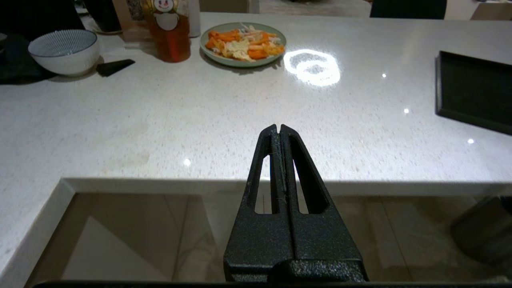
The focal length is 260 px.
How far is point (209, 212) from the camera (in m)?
1.28
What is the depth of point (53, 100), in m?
0.46
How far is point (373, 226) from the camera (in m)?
1.26
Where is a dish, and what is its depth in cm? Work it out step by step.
Position in the image: (237, 34)
Opposite edges: (201, 44), (285, 44)
Span in the image = 285 - 201 = 84 px
Real span ~ 19.7 cm
Distance from the camera = focal length * real span / span in the image = 260 * 19.7 / 84 = 61.0 cm
